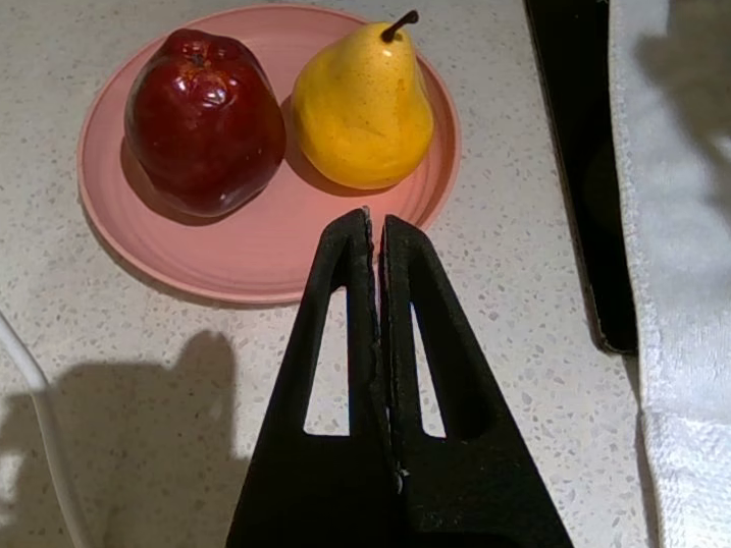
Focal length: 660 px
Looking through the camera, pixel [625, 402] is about 29.9 centimeters away.
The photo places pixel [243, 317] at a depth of 31.3 centimeters.
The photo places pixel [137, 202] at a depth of 33.2 centimeters.
